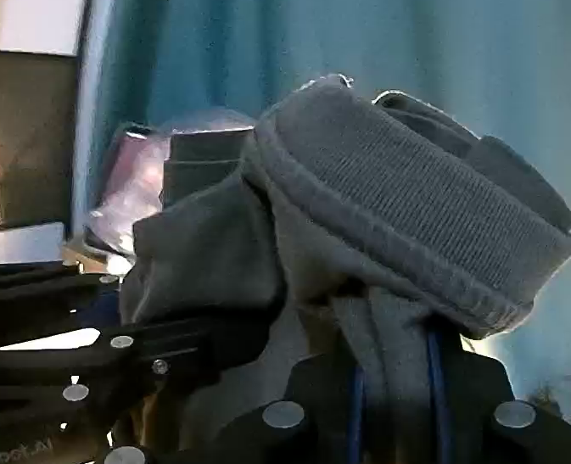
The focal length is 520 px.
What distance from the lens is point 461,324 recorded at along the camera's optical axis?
95 millimetres

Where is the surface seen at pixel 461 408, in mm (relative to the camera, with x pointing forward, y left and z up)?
(79, -27, -30)

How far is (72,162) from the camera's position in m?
0.773

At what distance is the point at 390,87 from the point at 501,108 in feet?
0.396

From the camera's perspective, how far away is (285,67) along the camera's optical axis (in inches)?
23.36

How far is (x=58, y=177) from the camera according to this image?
2.496ft

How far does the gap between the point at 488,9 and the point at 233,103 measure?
1.153 ft

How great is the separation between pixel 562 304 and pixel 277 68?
418mm

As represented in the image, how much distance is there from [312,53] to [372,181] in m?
0.507

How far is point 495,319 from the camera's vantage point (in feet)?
0.307

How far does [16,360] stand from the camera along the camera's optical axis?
12.5cm

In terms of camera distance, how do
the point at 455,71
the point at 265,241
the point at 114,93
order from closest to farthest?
the point at 265,241 → the point at 455,71 → the point at 114,93

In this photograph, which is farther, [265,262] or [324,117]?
[265,262]

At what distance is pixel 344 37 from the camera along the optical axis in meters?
0.533

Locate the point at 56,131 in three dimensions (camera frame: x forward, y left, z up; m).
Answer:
(0.742, 0.358, 0.142)

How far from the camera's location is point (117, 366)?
127 mm

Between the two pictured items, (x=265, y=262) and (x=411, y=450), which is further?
(x=265, y=262)
